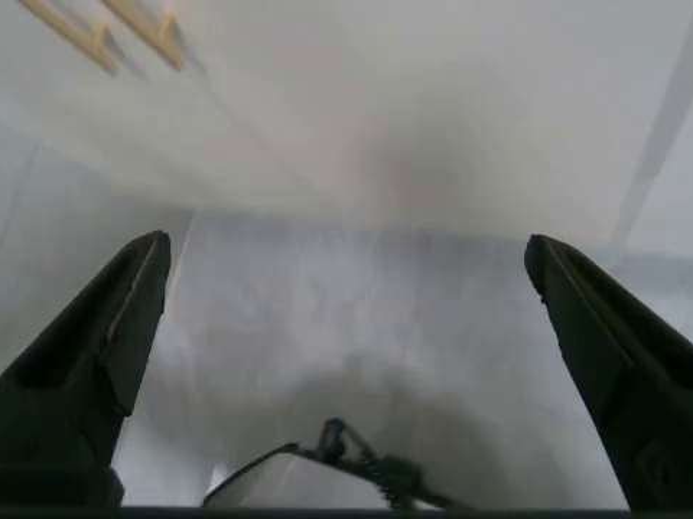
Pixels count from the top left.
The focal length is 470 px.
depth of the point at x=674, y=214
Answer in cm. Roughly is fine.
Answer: 47 centimeters.
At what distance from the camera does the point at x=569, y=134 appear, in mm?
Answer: 386 millimeters.
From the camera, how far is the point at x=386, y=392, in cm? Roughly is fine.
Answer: 83 centimeters.
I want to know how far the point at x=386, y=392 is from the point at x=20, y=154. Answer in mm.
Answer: 715 millimeters.
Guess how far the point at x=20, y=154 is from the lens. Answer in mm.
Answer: 716 millimeters.
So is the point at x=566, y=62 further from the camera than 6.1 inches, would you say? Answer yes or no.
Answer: Yes.
